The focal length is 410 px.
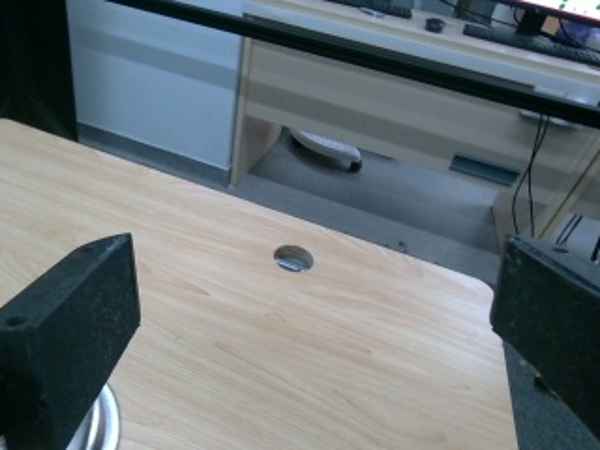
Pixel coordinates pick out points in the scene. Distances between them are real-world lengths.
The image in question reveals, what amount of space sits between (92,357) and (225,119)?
1.589m

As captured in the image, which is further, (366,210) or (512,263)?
(366,210)

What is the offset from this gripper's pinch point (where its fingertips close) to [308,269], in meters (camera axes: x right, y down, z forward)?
(0.006, 0.046, 0.379)

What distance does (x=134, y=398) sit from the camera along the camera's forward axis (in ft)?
1.056

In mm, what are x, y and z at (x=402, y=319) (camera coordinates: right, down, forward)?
(112, 104, 455)

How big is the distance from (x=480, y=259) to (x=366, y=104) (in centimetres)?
78.2

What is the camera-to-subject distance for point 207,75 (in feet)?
4.933

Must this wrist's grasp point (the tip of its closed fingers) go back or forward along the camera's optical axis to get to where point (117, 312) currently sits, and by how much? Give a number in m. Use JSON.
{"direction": "back", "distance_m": 0.028}

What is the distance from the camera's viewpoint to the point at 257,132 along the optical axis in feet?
5.963

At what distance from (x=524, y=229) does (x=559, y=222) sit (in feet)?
0.362

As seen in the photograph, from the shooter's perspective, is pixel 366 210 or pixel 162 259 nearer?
pixel 162 259

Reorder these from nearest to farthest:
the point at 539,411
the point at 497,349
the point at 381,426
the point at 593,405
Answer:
1. the point at 593,405
2. the point at 381,426
3. the point at 497,349
4. the point at 539,411

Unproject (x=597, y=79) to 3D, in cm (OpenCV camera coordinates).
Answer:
(84.0, -41.2, 118.7)

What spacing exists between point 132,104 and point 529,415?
5.840 feet

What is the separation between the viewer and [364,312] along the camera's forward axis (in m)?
0.452

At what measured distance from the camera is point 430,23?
131.5cm

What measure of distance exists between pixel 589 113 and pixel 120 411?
1.109m

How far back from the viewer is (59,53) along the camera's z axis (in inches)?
53.68

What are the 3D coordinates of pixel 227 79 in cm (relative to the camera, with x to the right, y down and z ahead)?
(-26.7, -53.7, 149.0)

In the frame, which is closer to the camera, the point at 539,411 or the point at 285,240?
the point at 285,240

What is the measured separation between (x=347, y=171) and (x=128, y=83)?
42.59 inches

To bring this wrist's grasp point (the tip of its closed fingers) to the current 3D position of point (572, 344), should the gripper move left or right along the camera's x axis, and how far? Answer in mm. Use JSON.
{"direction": "right", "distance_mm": 45}

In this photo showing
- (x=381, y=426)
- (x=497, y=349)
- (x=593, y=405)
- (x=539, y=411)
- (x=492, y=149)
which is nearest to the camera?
(x=593, y=405)

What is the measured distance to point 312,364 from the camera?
0.383 m

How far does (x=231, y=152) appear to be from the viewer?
1.658m

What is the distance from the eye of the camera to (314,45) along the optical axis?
106.6 cm

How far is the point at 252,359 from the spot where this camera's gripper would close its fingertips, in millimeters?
291
